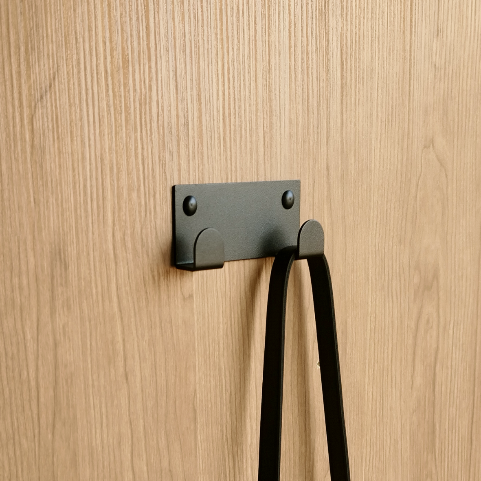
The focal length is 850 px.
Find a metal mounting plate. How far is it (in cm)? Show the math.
Location: (236, 218)
Edges: (173, 225), (299, 212)
Apparent size = √((299 − 173)² + (225 − 212)²) = 127 px
Actual size ≈ 9.0 cm
Depth = focal length × actual size ÷ apparent size = 850 × 9.0 ÷ 127 = 60.2 cm
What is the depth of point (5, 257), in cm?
50.9
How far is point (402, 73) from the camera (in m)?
0.674
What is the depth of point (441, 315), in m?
0.740
